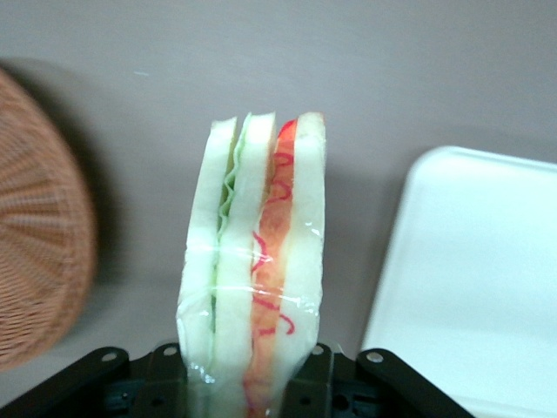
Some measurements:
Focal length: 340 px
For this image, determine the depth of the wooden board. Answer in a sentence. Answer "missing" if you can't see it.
missing
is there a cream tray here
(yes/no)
yes
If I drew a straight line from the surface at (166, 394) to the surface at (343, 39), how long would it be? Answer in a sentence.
Measured in 3D, the distance from the surface at (166, 394) to the surface at (343, 39) is 274 mm.
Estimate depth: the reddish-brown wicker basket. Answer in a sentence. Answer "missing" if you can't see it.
Measured from the camera, the reddish-brown wicker basket is 316 mm away.
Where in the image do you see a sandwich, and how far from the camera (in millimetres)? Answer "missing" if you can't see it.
(257, 279), 107 mm
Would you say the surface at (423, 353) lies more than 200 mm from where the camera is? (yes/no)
yes
